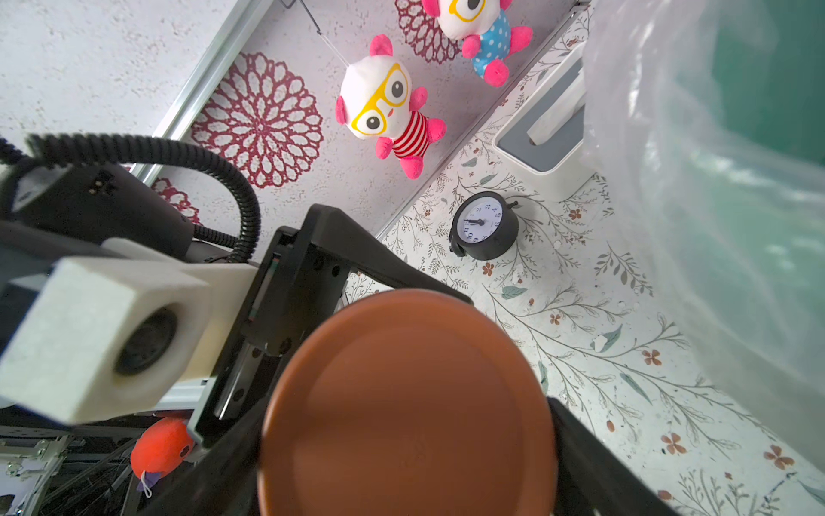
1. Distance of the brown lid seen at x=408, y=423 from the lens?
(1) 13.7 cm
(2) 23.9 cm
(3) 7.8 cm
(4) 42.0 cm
(3) 7.8 cm
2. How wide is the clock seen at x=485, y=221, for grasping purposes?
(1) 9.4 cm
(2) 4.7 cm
(1) 9.4 cm
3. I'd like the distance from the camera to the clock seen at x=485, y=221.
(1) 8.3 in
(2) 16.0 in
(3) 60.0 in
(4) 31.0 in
(2) 16.0 in
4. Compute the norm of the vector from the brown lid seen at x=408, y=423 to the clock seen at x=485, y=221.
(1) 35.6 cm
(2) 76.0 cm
(1) 35.6 cm
